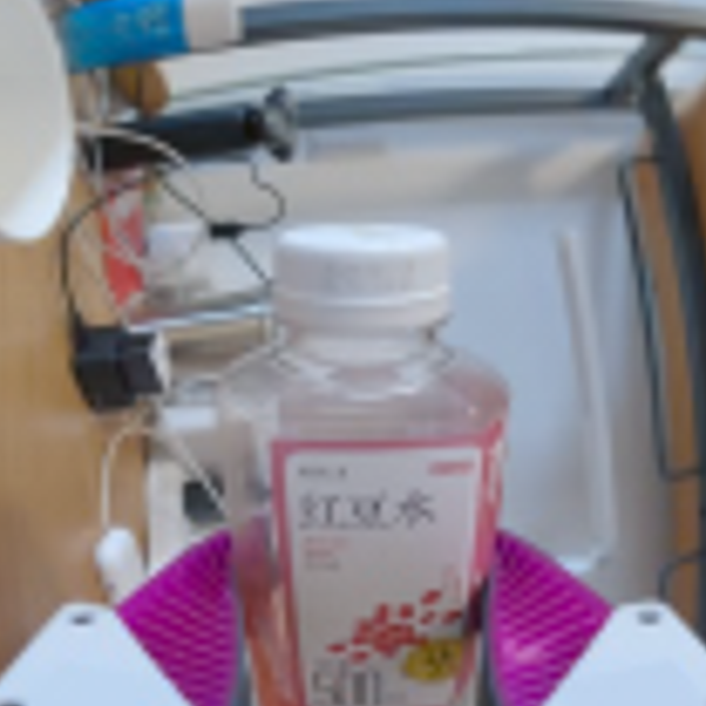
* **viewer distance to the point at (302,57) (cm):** 58.1
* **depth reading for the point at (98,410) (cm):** 36.5
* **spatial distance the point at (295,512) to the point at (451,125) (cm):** 55.6
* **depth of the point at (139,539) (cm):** 41.5
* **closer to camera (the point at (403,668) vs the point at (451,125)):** point at (403,668)
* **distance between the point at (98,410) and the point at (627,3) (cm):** 49.5
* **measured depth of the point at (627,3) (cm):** 37.1
